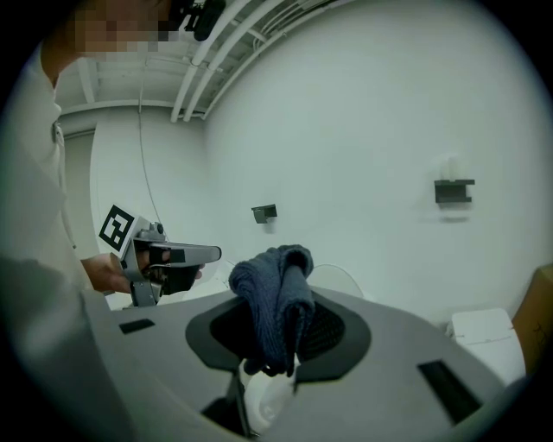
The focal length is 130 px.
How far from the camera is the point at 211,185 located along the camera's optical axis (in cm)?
163.1

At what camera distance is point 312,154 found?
28.39 inches

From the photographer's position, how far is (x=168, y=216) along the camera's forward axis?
51.28 inches

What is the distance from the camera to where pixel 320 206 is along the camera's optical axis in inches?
30.18

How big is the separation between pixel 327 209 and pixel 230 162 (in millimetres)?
1099

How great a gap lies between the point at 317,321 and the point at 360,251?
73.7 cm

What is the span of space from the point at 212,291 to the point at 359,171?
1.407 m

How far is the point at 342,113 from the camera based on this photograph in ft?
1.787

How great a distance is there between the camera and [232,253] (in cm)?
160.4

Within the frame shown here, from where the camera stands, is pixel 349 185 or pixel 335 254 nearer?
pixel 349 185

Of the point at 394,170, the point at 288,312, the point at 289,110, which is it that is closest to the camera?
the point at 288,312

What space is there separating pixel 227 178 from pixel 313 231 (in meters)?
1.083

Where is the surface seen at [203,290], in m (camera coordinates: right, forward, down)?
(-0.702, 1.031, 0.640)

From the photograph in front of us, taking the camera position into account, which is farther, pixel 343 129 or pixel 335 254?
pixel 335 254

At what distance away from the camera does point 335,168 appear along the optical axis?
2.159ft

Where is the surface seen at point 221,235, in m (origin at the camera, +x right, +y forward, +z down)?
(-0.790, 1.701, 0.188)

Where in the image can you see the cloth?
(275, 297)

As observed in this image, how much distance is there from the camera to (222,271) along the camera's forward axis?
1.223 metres
